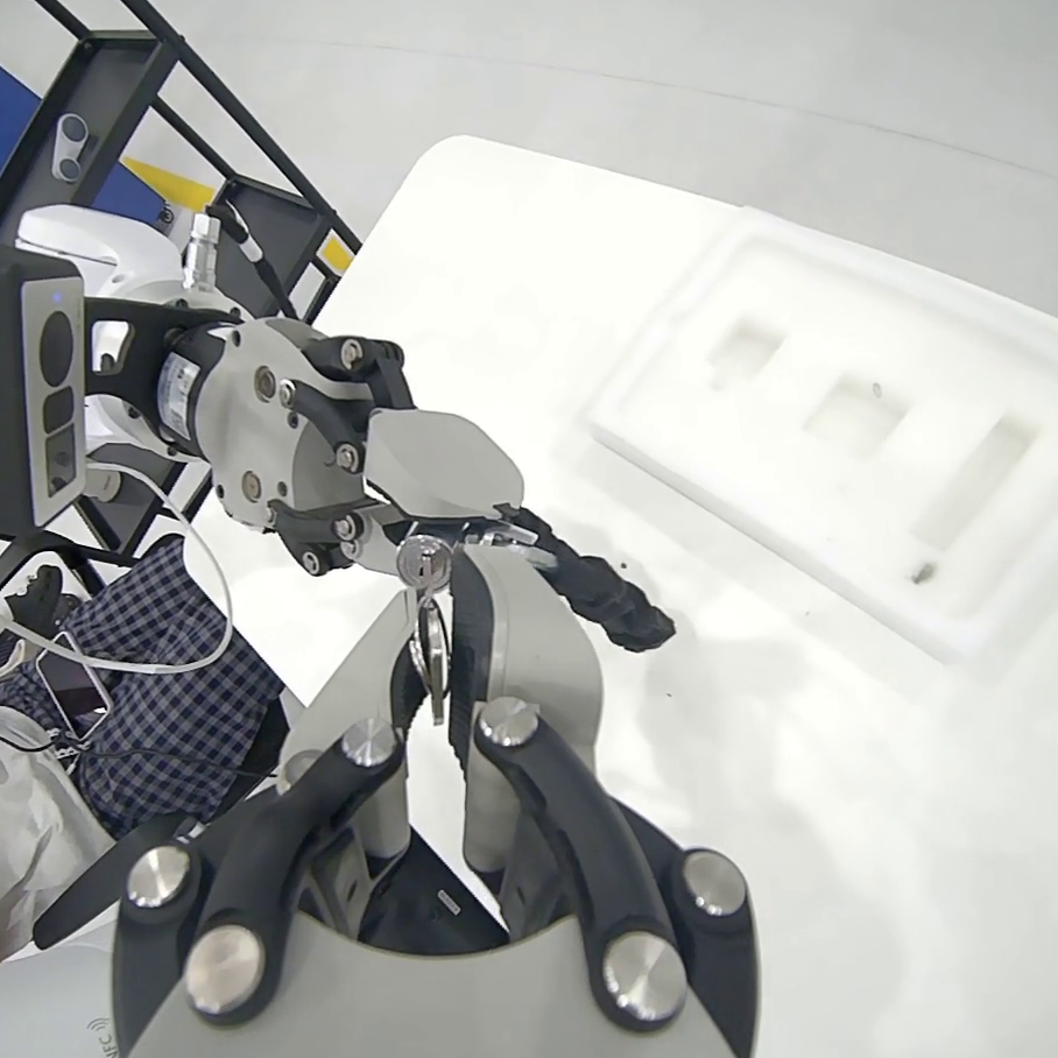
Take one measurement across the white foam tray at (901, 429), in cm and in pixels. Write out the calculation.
True size ≈ 22.9 cm
Opposite edges: (784, 557), (960, 282)
Size in the image = √((960 − 784)² + (557 − 282)²) = 326 px
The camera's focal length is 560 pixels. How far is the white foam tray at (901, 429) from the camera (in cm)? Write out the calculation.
Distance = focal length × true size / size in the image = 560 × 22.9 / 326 = 39.3 cm
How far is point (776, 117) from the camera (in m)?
1.039
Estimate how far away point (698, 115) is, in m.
1.111
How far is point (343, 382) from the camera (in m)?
0.186
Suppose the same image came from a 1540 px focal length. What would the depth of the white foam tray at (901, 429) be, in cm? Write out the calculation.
Distance = focal length × true size / size in the image = 1540 × 22.9 / 326 = 108.2 cm
